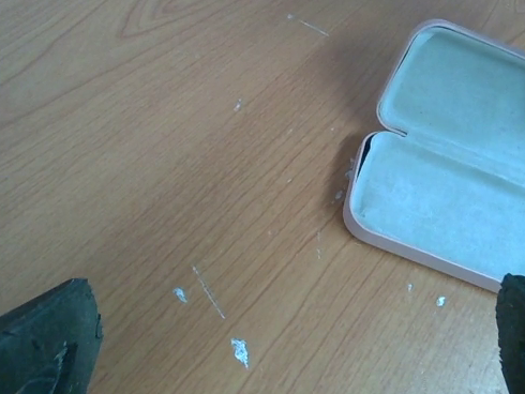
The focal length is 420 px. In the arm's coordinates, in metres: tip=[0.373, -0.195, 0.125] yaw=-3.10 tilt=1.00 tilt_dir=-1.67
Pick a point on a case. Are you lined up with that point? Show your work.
Case: at (477, 187)
Where the gripper would land if it went straight down: (242, 356)
Offset right in the image ~ 0.139 m
Offset up in the image ~ 0.096 m
Image right, in the arm's axes = (cos(yaw), sin(yaw)) = (cos(-3.10), sin(-3.10)) = (-0.999, -0.042)
Image up, in the arm's axes = (-sin(yaw), cos(yaw)) = (0.042, -0.999)
Move = offset right * image right + offset up * image up = 0.139 * (-0.999, -0.042) + 0.096 * (0.042, -0.999) = (-0.135, -0.102) m
New position = tip + move = (0.373, -0.195) + (-0.135, -0.102) = (0.238, -0.297) m
Distance to move = sqrt((-0.135)**2 + (-0.102)**2) = 0.169 m
Lined up (within 0.02 m)? 0.169 >= 0.02, so no
